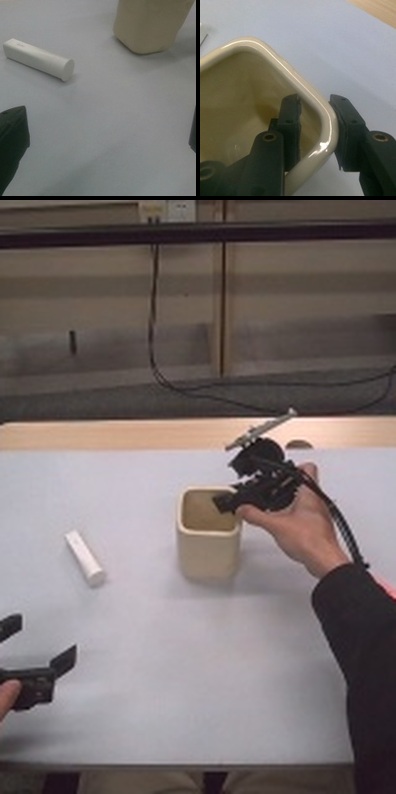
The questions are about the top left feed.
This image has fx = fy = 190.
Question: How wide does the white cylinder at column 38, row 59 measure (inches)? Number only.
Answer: 0.9

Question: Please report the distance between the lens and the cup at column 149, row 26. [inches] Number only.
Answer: 9.6

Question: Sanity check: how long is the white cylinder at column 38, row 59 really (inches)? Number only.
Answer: 3.6

